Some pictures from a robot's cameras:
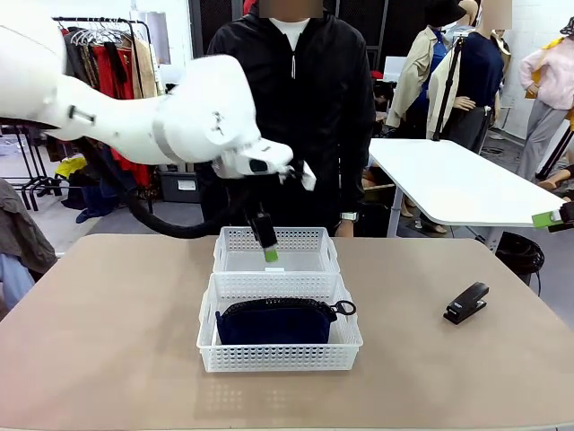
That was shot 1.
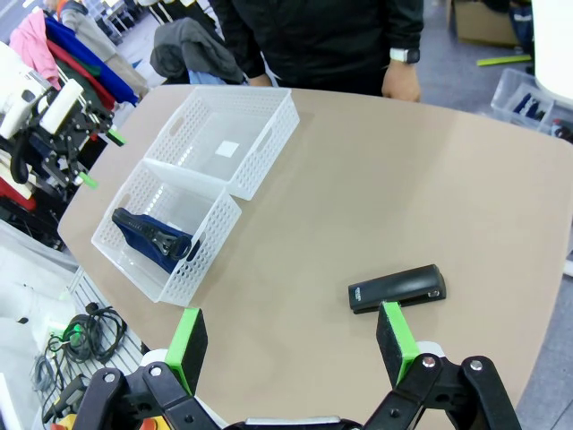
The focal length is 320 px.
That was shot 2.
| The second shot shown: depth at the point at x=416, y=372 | 0.09 m |
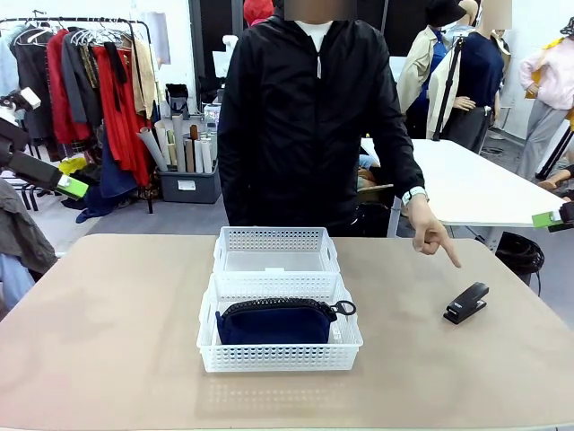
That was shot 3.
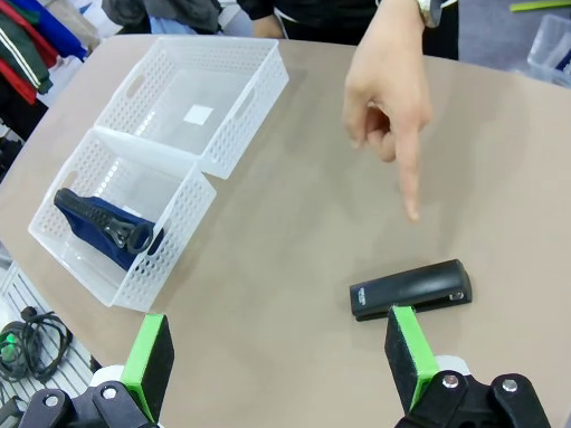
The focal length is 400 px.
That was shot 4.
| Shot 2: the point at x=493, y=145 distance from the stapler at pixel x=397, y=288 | 0.28 m |
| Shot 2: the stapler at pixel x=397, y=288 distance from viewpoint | 0.35 m |
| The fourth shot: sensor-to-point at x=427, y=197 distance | 0.44 m |
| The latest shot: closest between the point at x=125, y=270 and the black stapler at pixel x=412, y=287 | the black stapler at pixel x=412, y=287 |
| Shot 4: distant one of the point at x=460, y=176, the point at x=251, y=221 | the point at x=251, y=221 |
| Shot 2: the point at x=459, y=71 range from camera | 1.65 m |
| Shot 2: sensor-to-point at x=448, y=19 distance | 1.91 m |
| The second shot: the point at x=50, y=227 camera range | 2.18 m |
